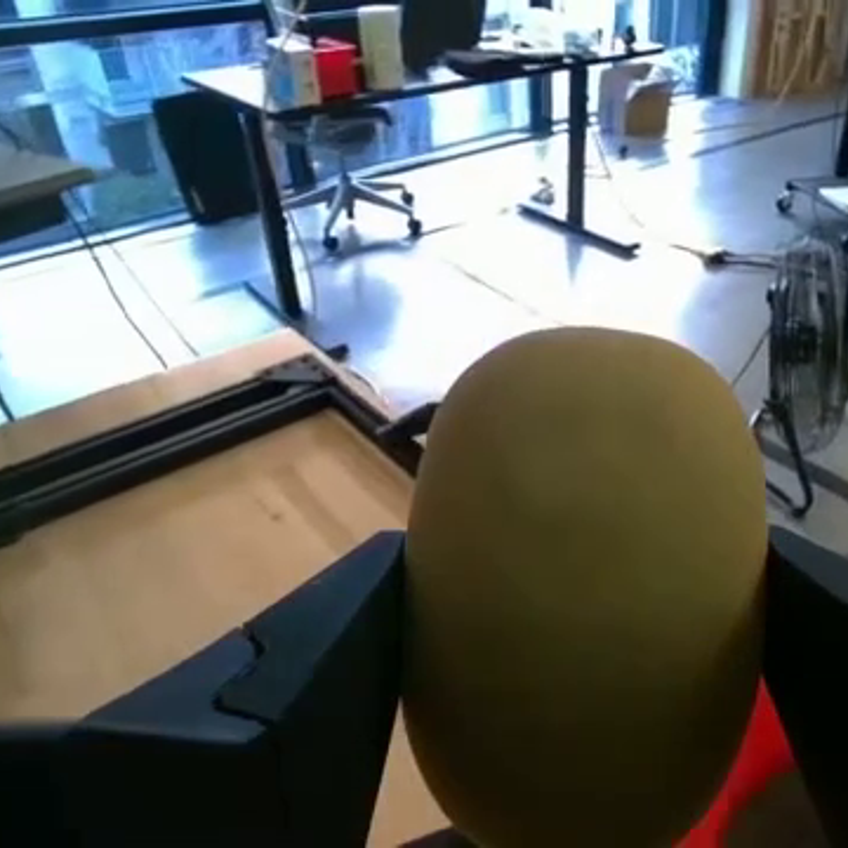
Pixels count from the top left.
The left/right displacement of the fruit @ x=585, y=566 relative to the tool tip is 0.3 cm left.
